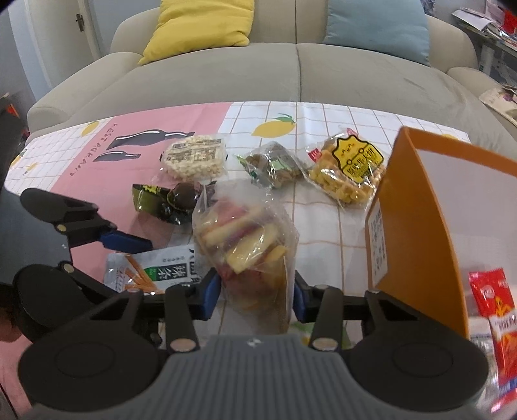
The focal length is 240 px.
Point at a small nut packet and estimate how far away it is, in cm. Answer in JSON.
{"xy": [275, 165], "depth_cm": 23.8}
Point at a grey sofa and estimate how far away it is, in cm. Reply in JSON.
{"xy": [291, 71], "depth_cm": 53.1}
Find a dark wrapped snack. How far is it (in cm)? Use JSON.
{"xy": [174, 202], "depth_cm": 22.1}
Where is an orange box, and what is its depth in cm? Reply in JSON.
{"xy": [417, 226], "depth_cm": 10.9}
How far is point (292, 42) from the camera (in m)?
0.825
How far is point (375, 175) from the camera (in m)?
0.231
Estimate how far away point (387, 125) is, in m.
0.345
